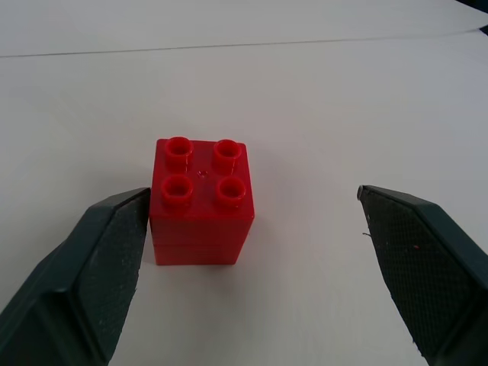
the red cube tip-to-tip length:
4.9 cm.
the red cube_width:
3.1 cm.
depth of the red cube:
9.3 cm.
